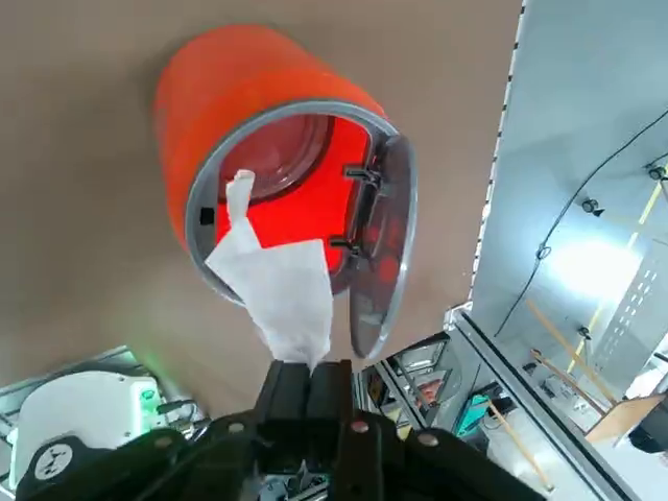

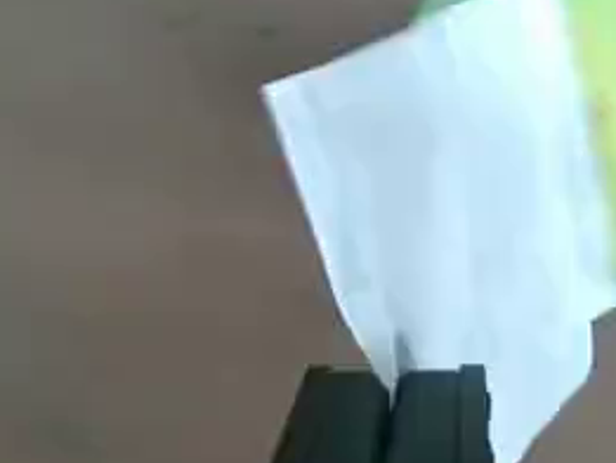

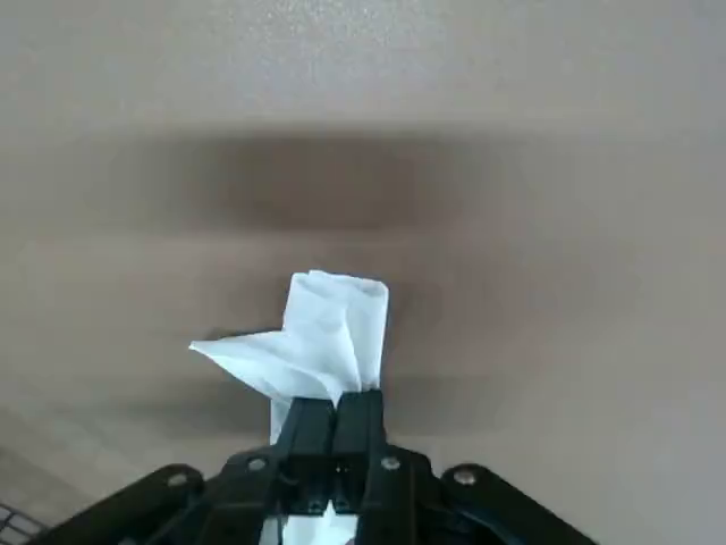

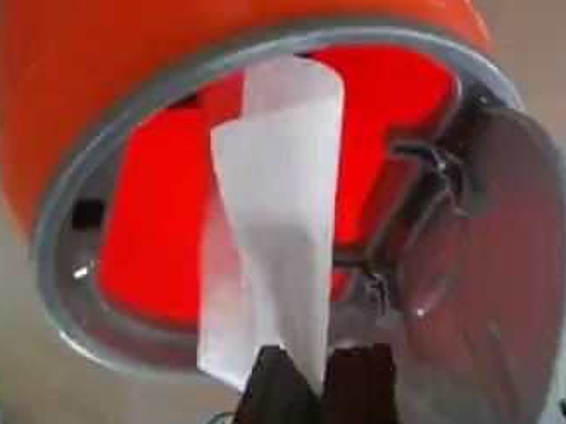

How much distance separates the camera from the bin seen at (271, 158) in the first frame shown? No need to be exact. about 45 cm
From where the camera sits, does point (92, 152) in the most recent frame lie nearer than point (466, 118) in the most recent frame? yes
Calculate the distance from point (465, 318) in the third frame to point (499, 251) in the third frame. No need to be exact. about 3 cm
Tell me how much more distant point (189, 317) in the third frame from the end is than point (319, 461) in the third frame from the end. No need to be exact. about 27 cm
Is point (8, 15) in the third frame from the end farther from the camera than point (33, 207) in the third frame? yes
